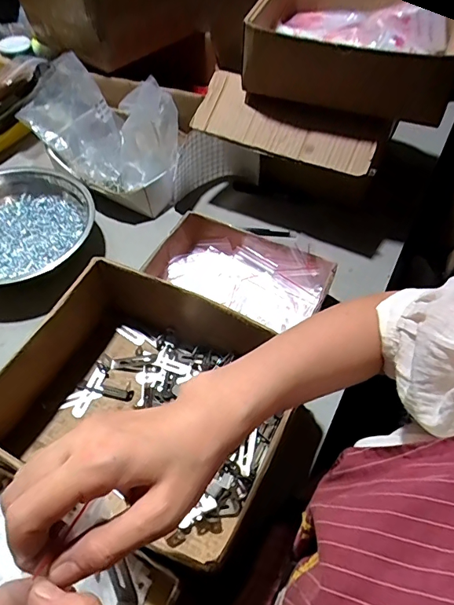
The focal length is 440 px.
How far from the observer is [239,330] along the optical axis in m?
0.538

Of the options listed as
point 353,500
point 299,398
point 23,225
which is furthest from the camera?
point 23,225

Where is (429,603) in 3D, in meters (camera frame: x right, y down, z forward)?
(0.091, 0.135, 0.197)

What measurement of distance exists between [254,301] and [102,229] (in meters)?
0.317

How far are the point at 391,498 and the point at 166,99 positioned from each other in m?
0.649

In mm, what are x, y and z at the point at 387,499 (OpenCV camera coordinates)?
(89, 110, 244)

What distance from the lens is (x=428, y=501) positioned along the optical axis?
22.9cm

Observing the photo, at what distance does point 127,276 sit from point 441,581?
0.463 meters

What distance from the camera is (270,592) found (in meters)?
0.365

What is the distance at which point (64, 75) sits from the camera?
72.3 cm

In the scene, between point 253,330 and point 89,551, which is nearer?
point 89,551

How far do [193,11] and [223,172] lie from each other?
11.27 inches

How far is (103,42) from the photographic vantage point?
751 mm

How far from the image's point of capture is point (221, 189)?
2.721 feet

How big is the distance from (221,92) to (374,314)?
468 mm

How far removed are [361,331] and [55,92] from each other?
670 millimetres

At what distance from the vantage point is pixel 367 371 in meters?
0.384

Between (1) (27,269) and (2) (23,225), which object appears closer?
(1) (27,269)

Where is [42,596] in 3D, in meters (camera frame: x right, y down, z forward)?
(-0.091, 0.146, 0.217)

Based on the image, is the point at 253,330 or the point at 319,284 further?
the point at 319,284

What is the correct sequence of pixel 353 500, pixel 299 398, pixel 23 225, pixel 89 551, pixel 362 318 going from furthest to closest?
pixel 23 225 > pixel 362 318 > pixel 299 398 > pixel 353 500 > pixel 89 551

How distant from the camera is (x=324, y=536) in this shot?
25.4 cm

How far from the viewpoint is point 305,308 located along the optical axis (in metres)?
0.650
